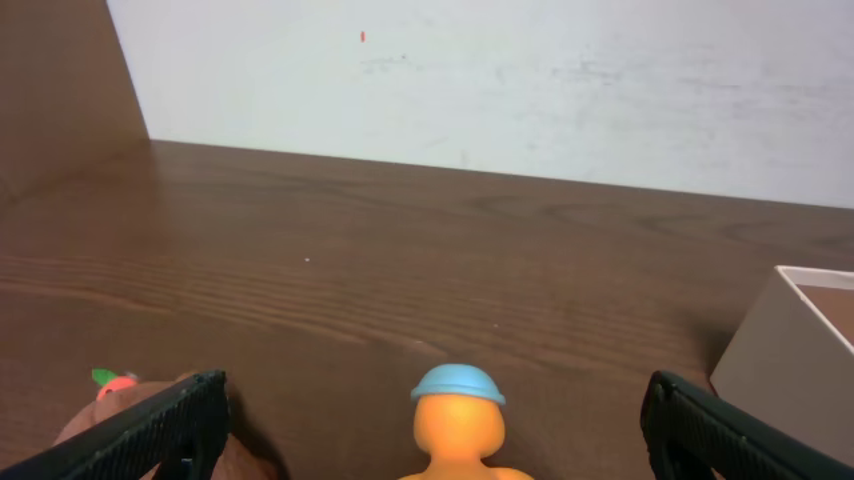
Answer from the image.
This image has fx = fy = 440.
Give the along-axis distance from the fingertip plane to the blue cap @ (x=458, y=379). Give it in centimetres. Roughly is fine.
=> 11
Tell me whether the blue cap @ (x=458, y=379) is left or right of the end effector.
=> right
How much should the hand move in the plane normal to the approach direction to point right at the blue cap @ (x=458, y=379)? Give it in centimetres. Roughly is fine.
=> 2 right, 10 down
